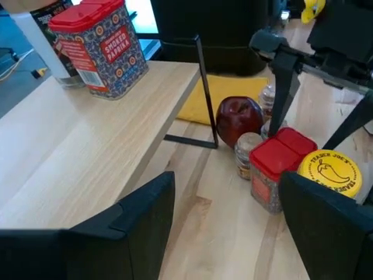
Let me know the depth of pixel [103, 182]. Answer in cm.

roughly 19.7cm

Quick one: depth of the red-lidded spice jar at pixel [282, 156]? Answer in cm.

roughly 25.6cm

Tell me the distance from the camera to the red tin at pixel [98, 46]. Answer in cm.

roughly 23.0cm

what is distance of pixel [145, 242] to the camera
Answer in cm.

roughly 7.2cm

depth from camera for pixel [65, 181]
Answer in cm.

roughly 20.7cm

